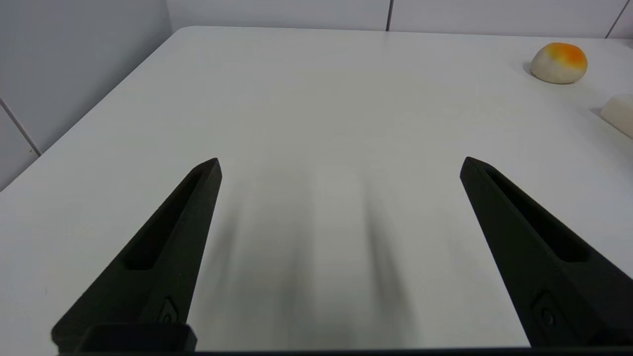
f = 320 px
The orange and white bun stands 39 millimetres high.
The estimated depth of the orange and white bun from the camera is 413 millimetres.
